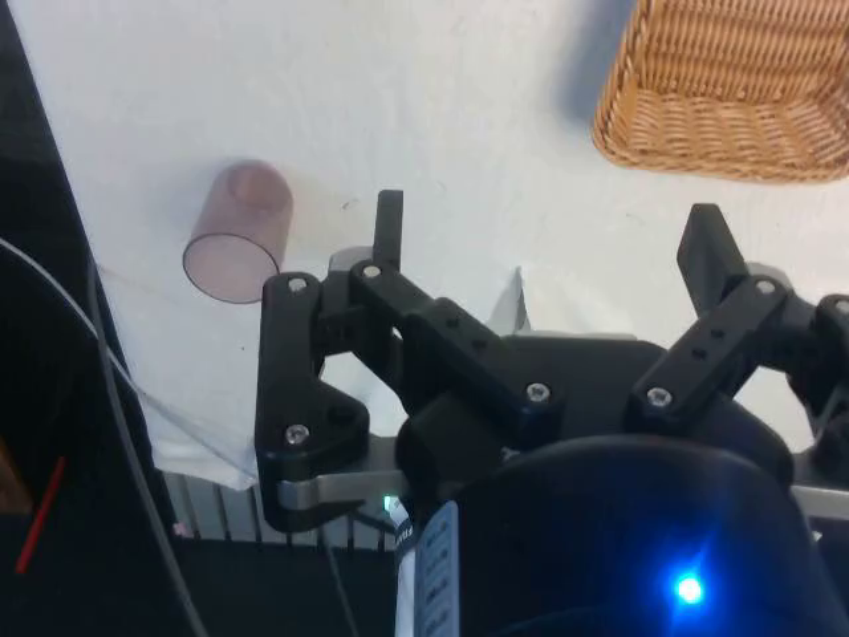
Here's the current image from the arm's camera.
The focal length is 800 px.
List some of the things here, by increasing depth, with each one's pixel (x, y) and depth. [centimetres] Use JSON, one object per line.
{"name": "brown wicker basket", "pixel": [734, 89], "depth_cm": 55.5}
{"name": "pink translucent cup", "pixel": [238, 239], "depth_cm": 55.9}
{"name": "red stick", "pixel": [36, 528], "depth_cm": 110.6}

